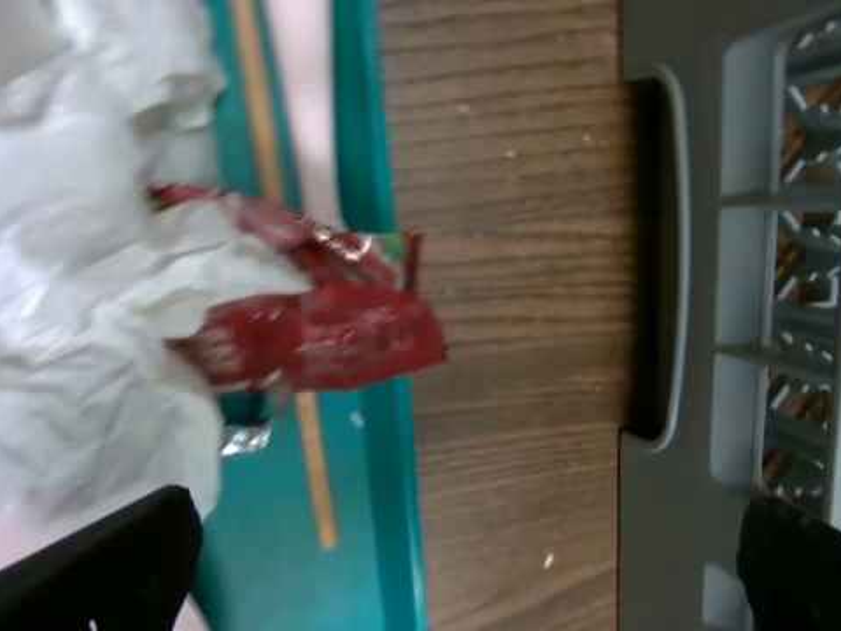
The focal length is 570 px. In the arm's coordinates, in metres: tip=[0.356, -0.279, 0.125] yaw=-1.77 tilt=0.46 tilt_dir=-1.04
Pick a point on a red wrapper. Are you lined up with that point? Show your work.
Red wrapper: at (335, 339)
Going straight down, the gripper lands at: (372, 386)
Gap right in the image ~ -0.010 m
Gap up in the image ~ 0.015 m
Image right, in the arm's axes = (cos(yaw), sin(yaw)) = (cos(-1.77), sin(-1.77)) = (-0.198, -0.980)
Image up, in the arm's axes = (-sin(yaw), cos(yaw)) = (0.980, -0.198)
Move = gap right * image right + gap up * image up = -0.010 * (-0.198, -0.980) + 0.015 * (0.980, -0.198) = (0.017, 0.007) m
Goal = tip + move = (0.356, -0.279) + (0.017, 0.007) = (0.373, -0.272) m
Distance to move = sqrt(0.017**2 + 0.007**2) = 0.018 m
Lined up (within 0.02 m)? 0.018 < 0.02, so yes
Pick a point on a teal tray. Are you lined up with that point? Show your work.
Teal tray: at (277, 584)
Going straight down, the gripper lands at: (372, 386)
Gap right in the image ~ -0.030 m
Gap up in the image ~ -0.088 m
Image right, in the arm's axes = (cos(yaw), sin(yaw)) = (cos(-1.77), sin(-1.77)) = (-0.198, -0.980)
Image up, in the arm's axes = (-sin(yaw), cos(yaw)) = (0.980, -0.198)
Move = gap right * image right + gap up * image up = -0.030 * (-0.198, -0.980) + (-0.088) * (0.980, -0.198) = (-0.080, 0.047) m
Goal = tip + move = (0.356, -0.279) + (-0.080, 0.047) = (0.276, -0.232) m
Distance to move = sqrt((-0.080)**2 + 0.047**2) = 0.093 m
Lined up (within 0.02 m)? 0.093 >= 0.02, so no
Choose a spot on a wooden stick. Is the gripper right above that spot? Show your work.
Wooden stick: at (256, 93)
Going straight down, the gripper lands at: (372, 386)
Gap right in the image ~ -0.030 m
Gap up in the image ~ 0.091 m
Image right, in the arm's axes = (cos(yaw), sin(yaw)) = (cos(-1.77), sin(-1.77)) = (-0.198, -0.980)
Image up, in the arm's axes = (-sin(yaw), cos(yaw)) = (0.980, -0.198)
Move = gap right * image right + gap up * image up = -0.030 * (-0.198, -0.980) + 0.091 * (0.980, -0.198) = (0.095, 0.011) m
Goal = tip + move = (0.356, -0.279) + (0.095, 0.011) = (0.451, -0.268) m
Distance to move = sqrt(0.095**2 + 0.011**2) = 0.096 m
Lined up (within 0.02 m)? 0.096 >= 0.02, so no
